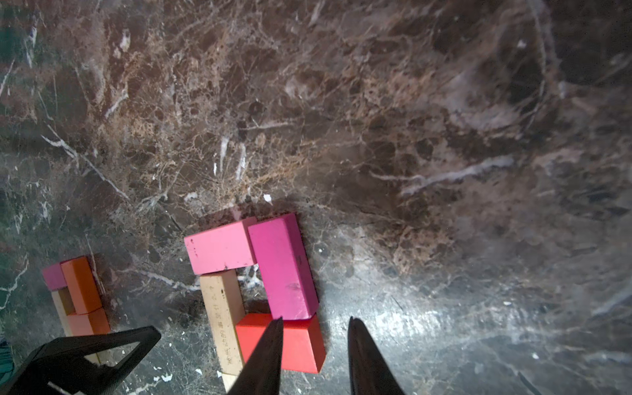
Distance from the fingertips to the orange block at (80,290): 318 mm.
